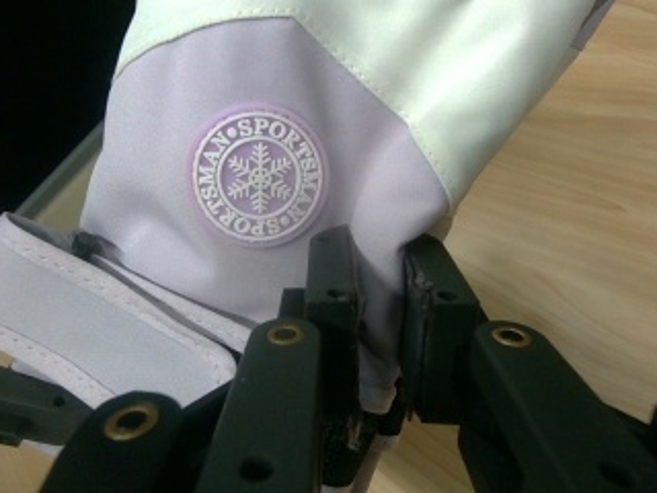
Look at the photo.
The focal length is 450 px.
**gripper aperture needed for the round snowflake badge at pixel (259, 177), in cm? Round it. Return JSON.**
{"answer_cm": 3}

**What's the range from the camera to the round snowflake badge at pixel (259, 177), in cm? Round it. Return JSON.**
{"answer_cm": 9}

